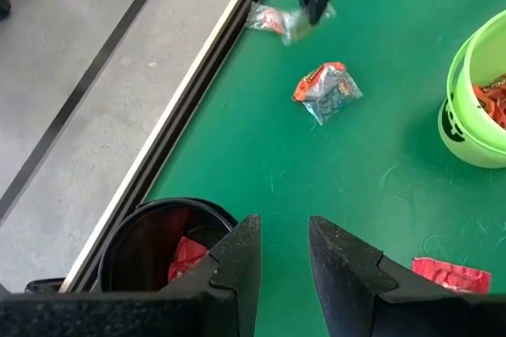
distance from camera to the red packet @ (459, 278) (metres) = 0.335
Cam-frame end effector up/down to face the red packet @ (459, 278) = down
left/right shift for the red packet @ (459, 278) (metres; use signs: + is left) = -0.210
